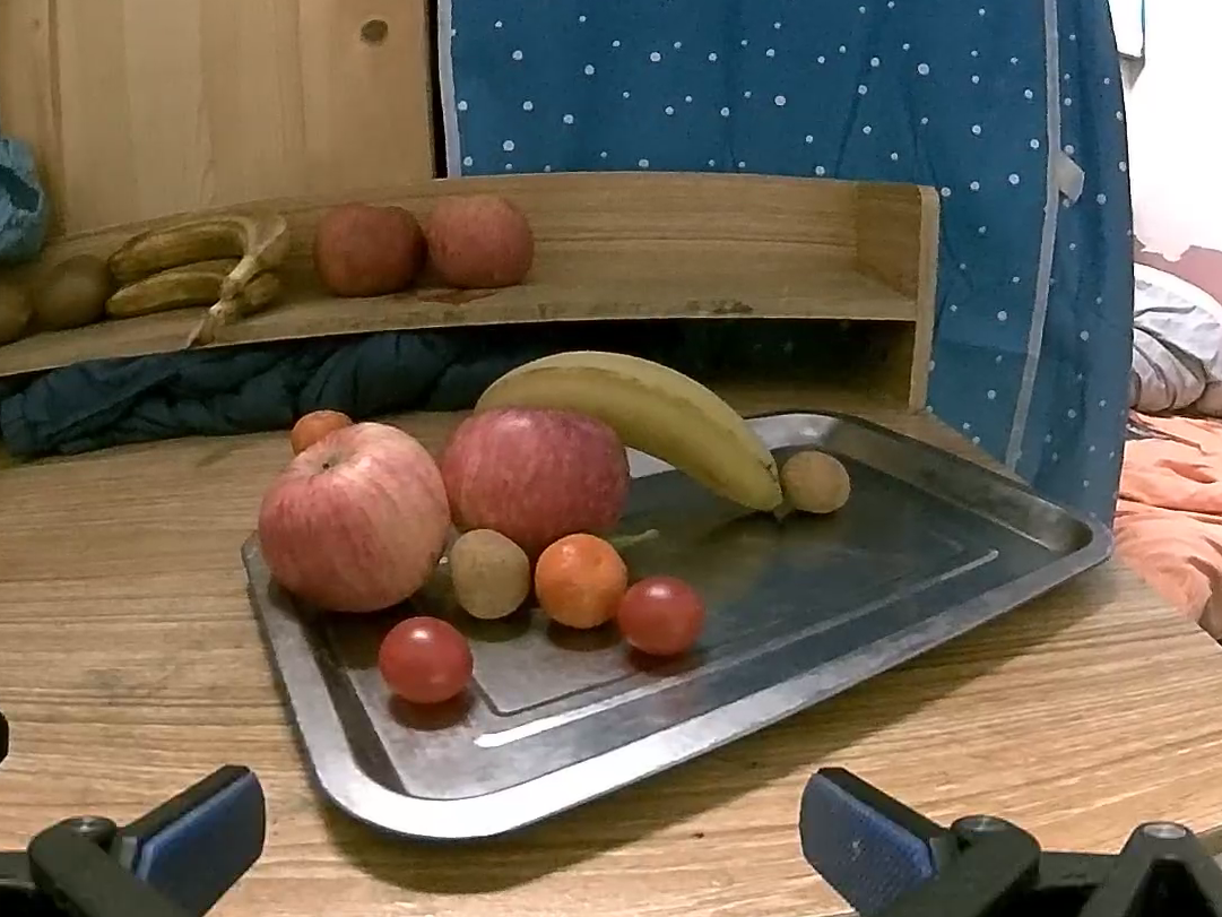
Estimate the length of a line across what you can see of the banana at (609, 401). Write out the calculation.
True size: about 10.9 cm
Edge pixels: (518, 367), (774, 463)
Size in pixels = sqrt((774 - 518)^2 + (463 - 367)^2) = 273 px
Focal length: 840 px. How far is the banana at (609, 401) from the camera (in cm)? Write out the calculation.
Distance = focal length * true size / size in pixels = 840 * 10.9 / 273 = 33.5 cm
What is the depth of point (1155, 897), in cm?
6.6
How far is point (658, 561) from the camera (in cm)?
30.5
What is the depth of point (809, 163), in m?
0.51
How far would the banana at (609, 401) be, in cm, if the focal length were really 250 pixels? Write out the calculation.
Distance = focal length * true size / size in pixels = 250 * 10.9 / 273 = 10.0 cm
